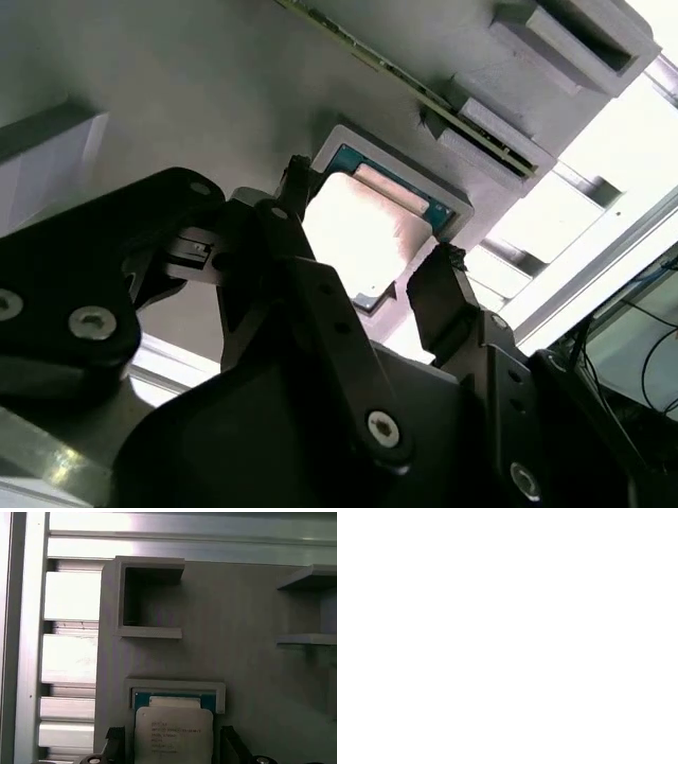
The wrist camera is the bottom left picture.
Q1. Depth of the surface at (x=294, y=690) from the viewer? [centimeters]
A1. 17.3 cm.

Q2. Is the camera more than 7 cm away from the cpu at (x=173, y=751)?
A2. Yes.

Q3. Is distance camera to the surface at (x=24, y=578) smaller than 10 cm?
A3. No.

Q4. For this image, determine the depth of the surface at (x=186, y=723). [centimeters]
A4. 15.5 cm.

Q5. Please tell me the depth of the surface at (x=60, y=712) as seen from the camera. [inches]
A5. 6.9 in.

